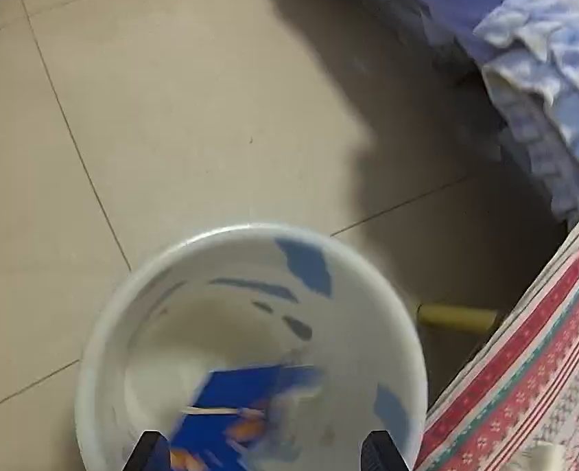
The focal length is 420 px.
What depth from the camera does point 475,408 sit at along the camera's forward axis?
8.68 inches

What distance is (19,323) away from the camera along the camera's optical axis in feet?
1.336

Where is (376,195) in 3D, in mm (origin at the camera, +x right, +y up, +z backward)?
(127, 62, -614)

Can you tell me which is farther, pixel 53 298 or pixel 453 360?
pixel 453 360

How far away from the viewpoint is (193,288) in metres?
0.261

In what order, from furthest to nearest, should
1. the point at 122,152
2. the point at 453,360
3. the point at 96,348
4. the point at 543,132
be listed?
the point at 453,360 > the point at 122,152 > the point at 543,132 > the point at 96,348

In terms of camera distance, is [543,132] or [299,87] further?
[299,87]

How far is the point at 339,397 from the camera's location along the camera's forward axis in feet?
0.889

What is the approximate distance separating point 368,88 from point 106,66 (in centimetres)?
41.7

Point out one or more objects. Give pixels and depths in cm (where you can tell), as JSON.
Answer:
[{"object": "white bin", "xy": [171, 296]}, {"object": "tiled floor", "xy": [158, 97], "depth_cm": 55.6}, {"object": "blurred blue wrapper", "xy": [230, 454]}]

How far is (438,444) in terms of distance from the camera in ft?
0.696

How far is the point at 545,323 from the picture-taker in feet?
0.830

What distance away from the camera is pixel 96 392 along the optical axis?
15.7 centimetres

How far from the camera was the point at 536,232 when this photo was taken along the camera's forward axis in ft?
2.408

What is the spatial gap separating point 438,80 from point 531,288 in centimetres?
61.3

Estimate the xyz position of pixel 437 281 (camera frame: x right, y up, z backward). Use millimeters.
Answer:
(223, -61, -606)

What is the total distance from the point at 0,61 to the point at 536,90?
70.0cm

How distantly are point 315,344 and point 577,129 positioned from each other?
1.053 ft
